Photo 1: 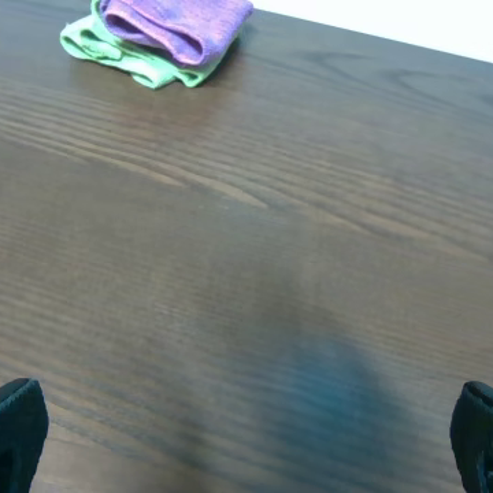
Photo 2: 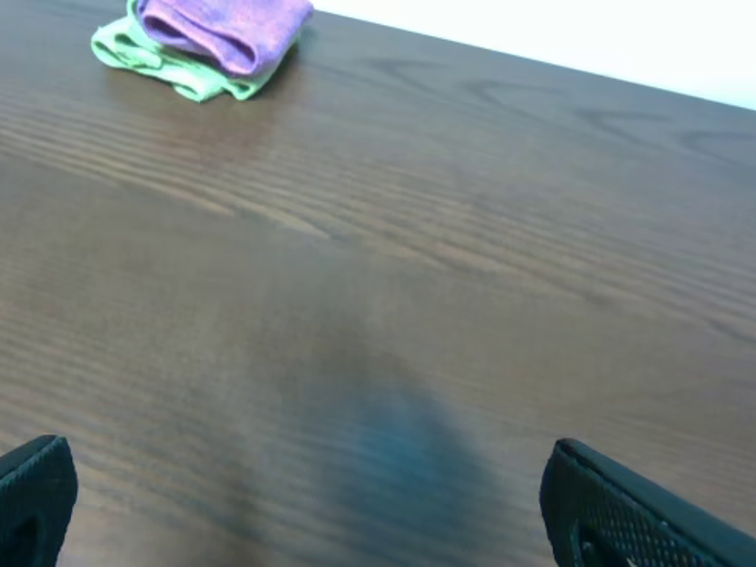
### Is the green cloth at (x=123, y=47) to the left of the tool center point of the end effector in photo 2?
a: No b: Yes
b: Yes

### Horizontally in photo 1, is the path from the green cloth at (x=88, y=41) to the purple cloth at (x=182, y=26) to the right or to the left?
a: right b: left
a: right

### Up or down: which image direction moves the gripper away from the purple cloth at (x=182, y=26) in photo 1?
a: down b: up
a: down

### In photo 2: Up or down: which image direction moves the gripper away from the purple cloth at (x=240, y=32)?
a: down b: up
a: down

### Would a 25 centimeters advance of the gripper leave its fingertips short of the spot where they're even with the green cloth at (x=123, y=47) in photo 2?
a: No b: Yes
b: Yes

